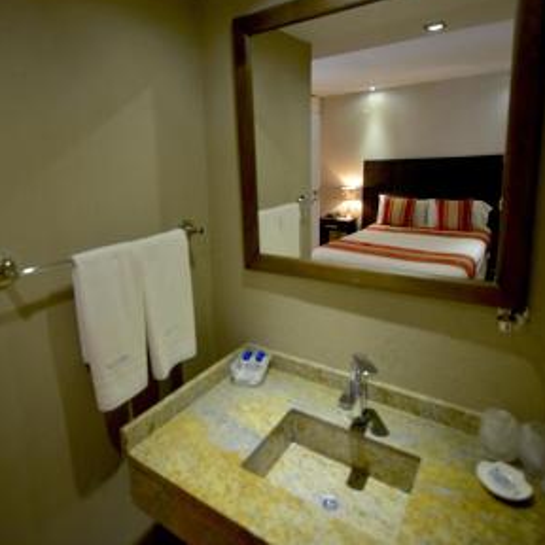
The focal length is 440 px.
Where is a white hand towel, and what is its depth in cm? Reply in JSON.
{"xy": [110, 322], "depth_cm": 103.4}
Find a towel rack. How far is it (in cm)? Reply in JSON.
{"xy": [14, 271], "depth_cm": 92.9}
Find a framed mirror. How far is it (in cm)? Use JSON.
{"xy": [400, 122], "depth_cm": 110.6}
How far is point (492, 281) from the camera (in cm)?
92.9
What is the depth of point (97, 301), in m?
1.01
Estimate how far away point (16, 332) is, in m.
0.95
